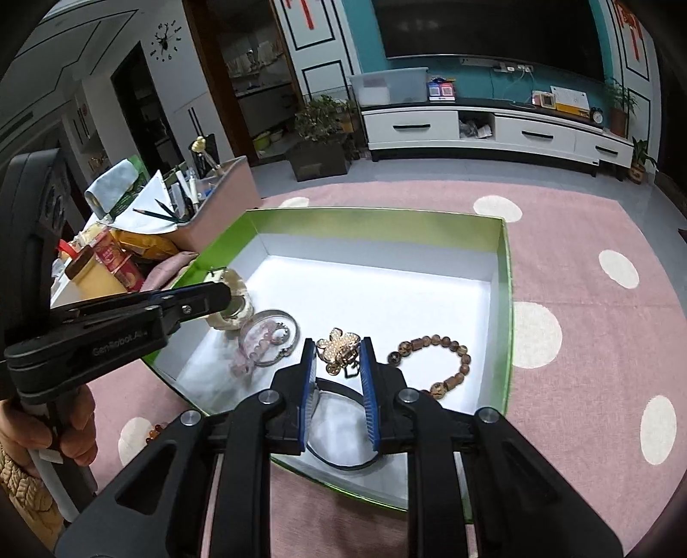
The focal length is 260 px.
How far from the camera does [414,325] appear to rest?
0.216m

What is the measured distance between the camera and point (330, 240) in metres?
0.274

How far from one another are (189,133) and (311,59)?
63.48 inches

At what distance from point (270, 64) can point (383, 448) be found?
435.7 cm

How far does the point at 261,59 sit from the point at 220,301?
430.8 cm

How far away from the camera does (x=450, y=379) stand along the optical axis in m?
0.167

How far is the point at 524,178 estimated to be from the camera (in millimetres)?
1179

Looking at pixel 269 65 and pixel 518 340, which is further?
pixel 269 65

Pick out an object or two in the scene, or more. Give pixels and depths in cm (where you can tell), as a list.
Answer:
- pink bead bracelet [253, 344]
- pink dotted tablecloth [580, 344]
- gold pearl flower hairpin [339, 348]: 12.3 cm
- amber bead bracelet [153, 432]
- yellow bottle [99, 275]
- brown bead bracelet [434, 361]

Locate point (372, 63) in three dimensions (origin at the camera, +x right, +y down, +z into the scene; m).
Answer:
(0.227, -1.515, 1.396)

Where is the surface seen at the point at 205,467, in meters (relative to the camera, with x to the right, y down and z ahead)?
(-0.038, 0.054, 0.054)

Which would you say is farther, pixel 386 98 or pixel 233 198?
pixel 386 98

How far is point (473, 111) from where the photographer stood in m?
1.265

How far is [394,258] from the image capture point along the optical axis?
0.255 meters

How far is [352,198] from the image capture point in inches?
15.76

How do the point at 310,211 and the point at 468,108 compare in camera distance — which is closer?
the point at 310,211

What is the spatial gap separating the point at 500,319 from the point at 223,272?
23.7 centimetres

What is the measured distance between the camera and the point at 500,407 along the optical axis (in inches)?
3.60
